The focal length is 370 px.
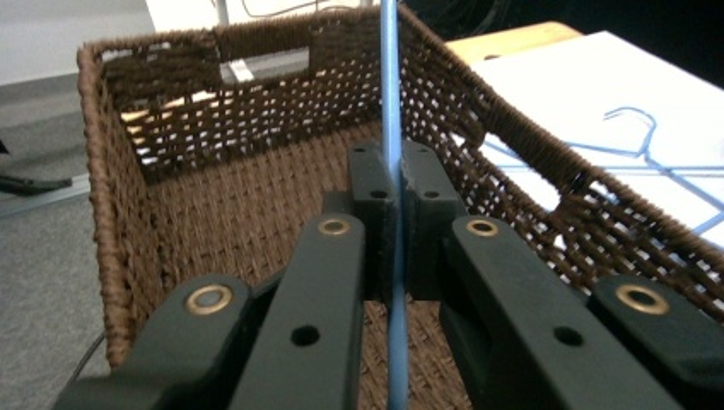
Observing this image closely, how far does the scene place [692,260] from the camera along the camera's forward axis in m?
0.191

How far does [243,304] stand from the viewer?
6.2 cm

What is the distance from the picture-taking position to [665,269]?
204 mm

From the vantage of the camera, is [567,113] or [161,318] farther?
[567,113]

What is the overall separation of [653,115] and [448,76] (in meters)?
0.370

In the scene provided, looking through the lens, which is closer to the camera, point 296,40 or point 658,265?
point 658,265

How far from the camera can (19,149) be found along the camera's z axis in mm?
1228

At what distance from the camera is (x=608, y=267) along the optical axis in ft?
0.755

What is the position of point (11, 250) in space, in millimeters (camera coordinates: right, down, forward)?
(-958, 123, 1005)

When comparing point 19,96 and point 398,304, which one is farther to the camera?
point 19,96

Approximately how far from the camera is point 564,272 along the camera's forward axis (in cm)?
25.4

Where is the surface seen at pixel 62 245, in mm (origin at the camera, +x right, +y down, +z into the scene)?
(-847, 113, 1039)

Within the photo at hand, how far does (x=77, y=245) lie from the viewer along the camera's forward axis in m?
1.046

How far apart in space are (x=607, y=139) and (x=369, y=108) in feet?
0.960

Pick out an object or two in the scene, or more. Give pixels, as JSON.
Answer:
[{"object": "blue wire", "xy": [390, 77]}]

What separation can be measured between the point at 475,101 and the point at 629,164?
253 millimetres

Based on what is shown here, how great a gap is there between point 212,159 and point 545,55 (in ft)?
1.735

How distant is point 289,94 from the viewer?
0.352 meters
